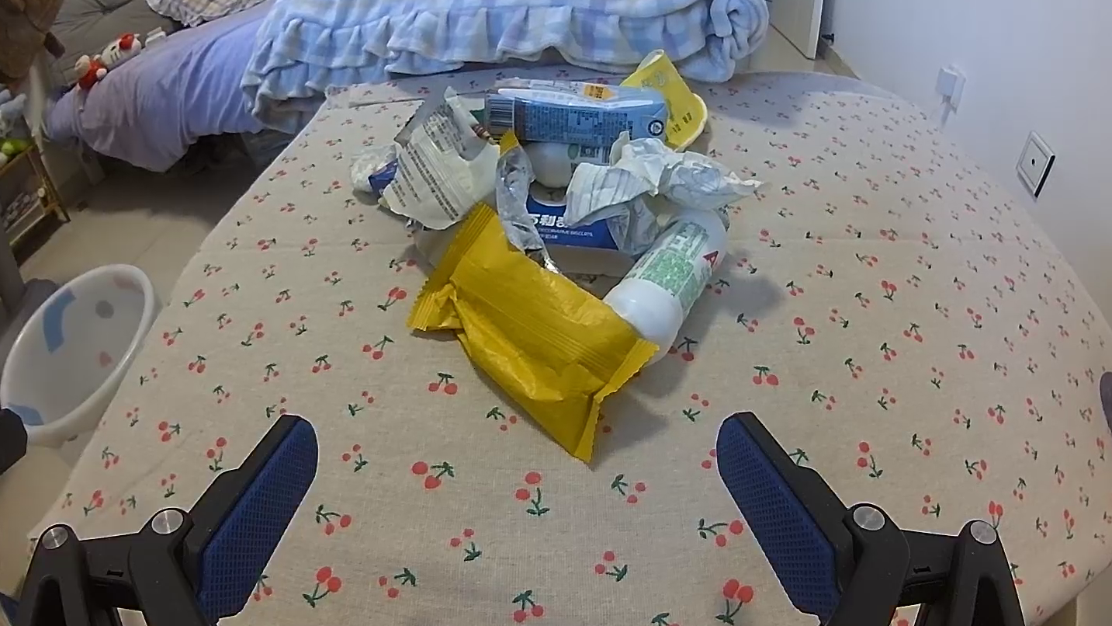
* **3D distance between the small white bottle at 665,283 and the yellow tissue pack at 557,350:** 58 millimeters.
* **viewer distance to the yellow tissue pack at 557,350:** 190 millimeters.
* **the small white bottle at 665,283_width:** 32 millimeters.
